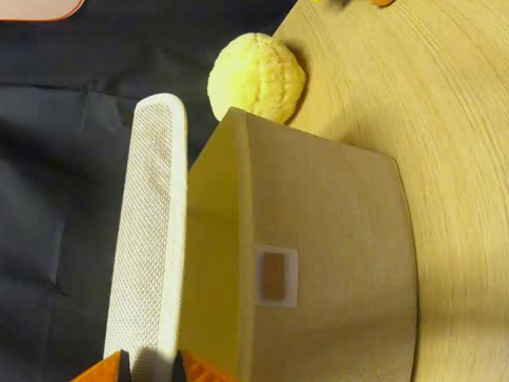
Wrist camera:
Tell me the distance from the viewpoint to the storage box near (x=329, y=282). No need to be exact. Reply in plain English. By my estimate, the storage box near (x=329, y=282) is 20 centimetres from the camera.
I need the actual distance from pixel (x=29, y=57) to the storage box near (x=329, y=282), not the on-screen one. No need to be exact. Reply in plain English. Pixel (x=29, y=57) and the storage box near (x=329, y=282) are 97 centimetres apart.
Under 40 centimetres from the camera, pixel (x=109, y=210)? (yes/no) no
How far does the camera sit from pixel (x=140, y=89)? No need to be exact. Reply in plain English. Along the camera's viewing axis, pixel (x=140, y=89) is 88 centimetres out.
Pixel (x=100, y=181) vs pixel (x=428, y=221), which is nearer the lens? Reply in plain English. Between pixel (x=100, y=181) and pixel (x=428, y=221), the one that comes first in depth is pixel (x=428, y=221).
